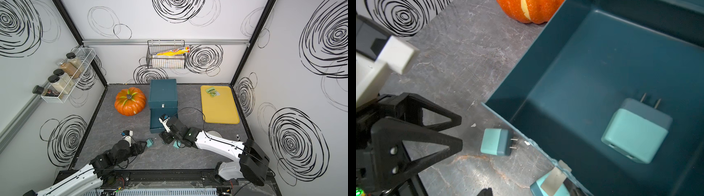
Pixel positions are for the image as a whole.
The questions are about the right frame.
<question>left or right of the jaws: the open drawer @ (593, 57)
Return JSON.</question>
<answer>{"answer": "right"}</answer>
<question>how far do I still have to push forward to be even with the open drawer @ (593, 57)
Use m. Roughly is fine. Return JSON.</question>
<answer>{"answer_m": 0.13}</answer>
